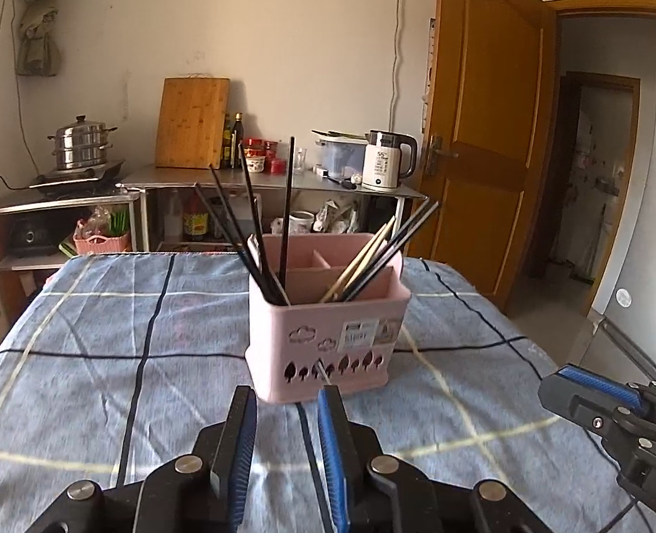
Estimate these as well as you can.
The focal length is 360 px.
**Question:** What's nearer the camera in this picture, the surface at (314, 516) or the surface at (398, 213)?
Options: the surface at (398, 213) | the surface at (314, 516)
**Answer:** the surface at (314, 516)

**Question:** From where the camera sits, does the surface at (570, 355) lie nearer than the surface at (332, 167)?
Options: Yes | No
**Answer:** No

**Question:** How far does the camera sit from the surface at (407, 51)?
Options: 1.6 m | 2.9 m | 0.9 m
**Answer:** 1.6 m

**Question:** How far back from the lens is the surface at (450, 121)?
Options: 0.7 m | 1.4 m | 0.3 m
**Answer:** 1.4 m

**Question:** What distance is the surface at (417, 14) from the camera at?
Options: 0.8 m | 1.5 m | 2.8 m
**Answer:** 1.5 m

